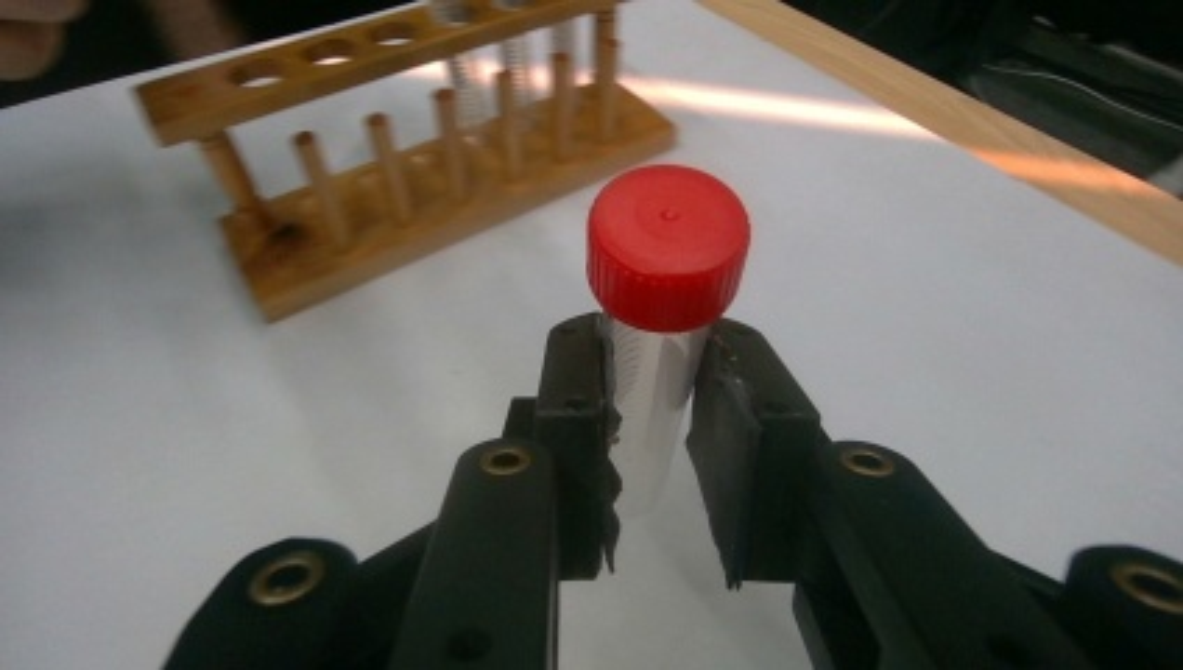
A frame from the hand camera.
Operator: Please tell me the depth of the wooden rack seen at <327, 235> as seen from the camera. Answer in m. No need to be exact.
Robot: 0.29 m
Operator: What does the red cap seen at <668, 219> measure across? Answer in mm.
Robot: 17 mm
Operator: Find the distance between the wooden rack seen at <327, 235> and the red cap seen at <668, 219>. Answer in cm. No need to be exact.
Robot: 26 cm
